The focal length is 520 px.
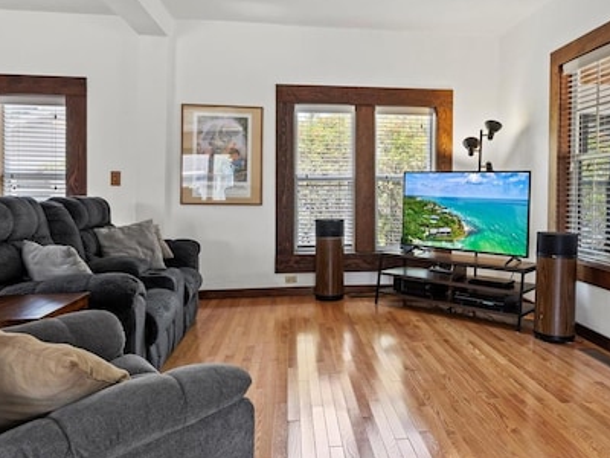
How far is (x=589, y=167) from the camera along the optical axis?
3.80 m

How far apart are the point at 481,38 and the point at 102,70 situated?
3873 millimetres

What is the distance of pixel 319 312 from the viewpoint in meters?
4.77

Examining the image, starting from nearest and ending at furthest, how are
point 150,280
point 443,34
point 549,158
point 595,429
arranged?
point 595,429, point 150,280, point 549,158, point 443,34

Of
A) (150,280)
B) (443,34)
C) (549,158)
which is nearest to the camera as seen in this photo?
(150,280)

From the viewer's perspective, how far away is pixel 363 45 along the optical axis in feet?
17.4

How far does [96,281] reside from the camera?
2.79 m

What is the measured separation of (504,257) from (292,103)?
2607 millimetres

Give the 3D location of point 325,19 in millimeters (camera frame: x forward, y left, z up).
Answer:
(4983, -208, 2069)

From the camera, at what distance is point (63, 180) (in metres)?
5.35

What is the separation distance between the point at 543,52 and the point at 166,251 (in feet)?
12.1

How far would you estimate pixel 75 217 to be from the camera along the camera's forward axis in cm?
396

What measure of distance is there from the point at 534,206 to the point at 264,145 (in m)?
2.73

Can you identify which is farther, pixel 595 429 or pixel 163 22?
pixel 163 22

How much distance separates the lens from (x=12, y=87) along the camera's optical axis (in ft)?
17.0

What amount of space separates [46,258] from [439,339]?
2609mm

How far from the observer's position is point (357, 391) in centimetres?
289

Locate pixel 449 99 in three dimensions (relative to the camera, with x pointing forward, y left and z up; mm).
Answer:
(5335, -1552, 1386)

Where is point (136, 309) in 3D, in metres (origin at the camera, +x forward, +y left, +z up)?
(2.76, 0.83, -0.39)

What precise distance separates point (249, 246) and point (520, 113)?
304 centimetres

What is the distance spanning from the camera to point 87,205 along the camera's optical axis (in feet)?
13.7

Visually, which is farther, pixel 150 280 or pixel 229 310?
pixel 229 310

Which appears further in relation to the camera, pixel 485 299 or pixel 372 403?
pixel 485 299
